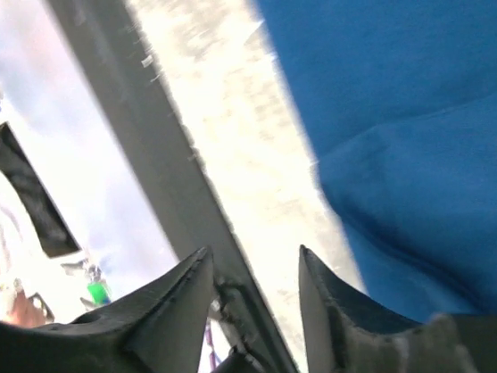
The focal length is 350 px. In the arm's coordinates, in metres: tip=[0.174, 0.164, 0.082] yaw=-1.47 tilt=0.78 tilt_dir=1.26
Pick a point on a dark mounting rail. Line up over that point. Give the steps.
Dark mounting rail: at (144, 152)
Spot straight below the gripper: (335, 198)
Error right in the image ~ -0.207 m
Error up in the image ~ -0.036 m, ignoring height (the point only appears above the landing spot because of the viewpoint)
Image right, in the arm's axes = (cos(yaw), sin(yaw)) = (cos(-1.47), sin(-1.47)) = (0.101, -0.995)
Image up, in the arm's axes = (-sin(yaw), cos(yaw)) = (0.995, 0.101)
Move = error right * image right + error up * image up = -0.207 * (0.101, -0.995) + (-0.036) * (0.995, 0.101) = (-0.057, 0.202) m
New position = tip + move = (0.174, 0.164) + (-0.057, 0.202) = (0.117, 0.366) m
Length of the move = sqrt((-0.057)**2 + 0.202**2) = 0.210 m
Already lined up (within 0.02 m)? 0.210 >= 0.02, so no
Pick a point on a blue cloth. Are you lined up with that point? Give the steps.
Blue cloth: at (419, 133)
Spot straight below the gripper: (335, 198)
Error right in the image ~ 0.035 m
Error up in the image ~ 0.045 m
Image right, in the arm's axes = (cos(yaw), sin(yaw)) = (cos(-1.47), sin(-1.47)) = (0.101, -0.995)
Image up, in the arm's axes = (-sin(yaw), cos(yaw)) = (0.995, 0.101)
Move = error right * image right + error up * image up = 0.035 * (0.101, -0.995) + 0.045 * (0.995, 0.101) = (0.048, -0.030) m
New position = tip + move = (0.174, 0.164) + (0.048, -0.030) = (0.222, 0.134) m
Length of the move = sqrt(0.048**2 + (-0.030)**2) = 0.057 m
Lined up (within 0.02 m)? 0.057 >= 0.02, so no
